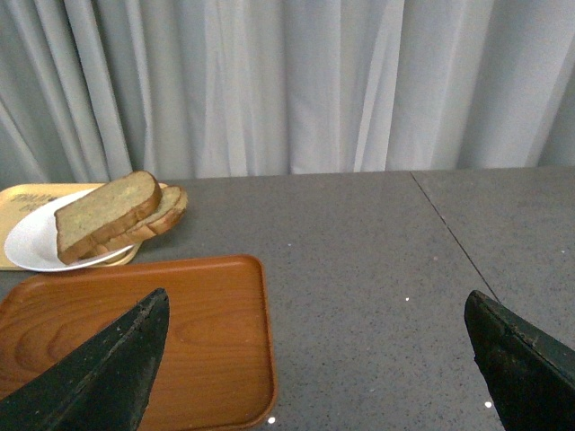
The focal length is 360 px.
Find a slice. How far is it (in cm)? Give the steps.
Location: (102, 215)
Edges: (57, 241), (156, 181)
Size in pixels = sqrt((156 - 57)^2 + (241 - 181)^2) = 116 px
Physical size ≈ 14.6 cm
Distance from the camera = focal length * physical size / size in pixels = 360 * 14.6 / 116 = 45.3 cm
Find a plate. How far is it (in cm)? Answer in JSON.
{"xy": [30, 242], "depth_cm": 50.9}
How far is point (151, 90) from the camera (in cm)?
59.9
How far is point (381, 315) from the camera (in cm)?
40.1
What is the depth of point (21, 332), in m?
0.387
